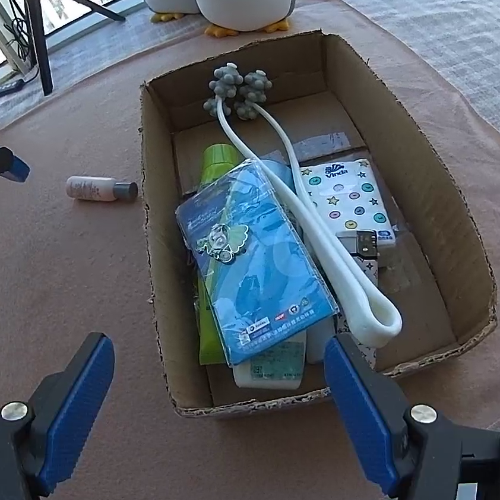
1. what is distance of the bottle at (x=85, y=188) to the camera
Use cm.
30.9
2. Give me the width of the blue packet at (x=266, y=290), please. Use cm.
5.7
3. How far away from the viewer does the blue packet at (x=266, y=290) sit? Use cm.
17.9
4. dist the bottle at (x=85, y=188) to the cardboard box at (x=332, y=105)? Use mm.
232
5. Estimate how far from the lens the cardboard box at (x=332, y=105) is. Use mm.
297
